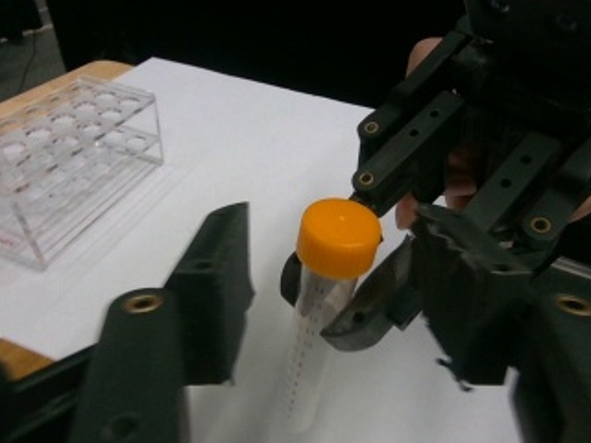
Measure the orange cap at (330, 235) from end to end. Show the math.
True span ≈ 2.0 cm
Endpoints: (301, 226), (375, 250)
Span in pixels = sqrt((375 - 301)^2 + (250 - 226)^2) = 78 px
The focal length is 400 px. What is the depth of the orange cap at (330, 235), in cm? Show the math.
Depth = focal length * true span / span in pixels = 400 * 2.0 / 78 = 10.3 cm
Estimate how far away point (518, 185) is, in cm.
12.1
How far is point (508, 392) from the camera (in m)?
0.247
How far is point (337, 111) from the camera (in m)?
0.509
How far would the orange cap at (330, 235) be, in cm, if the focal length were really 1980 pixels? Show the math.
Depth = focal length * true span / span in pixels = 1980 * 2.0 / 78 = 50.8 cm
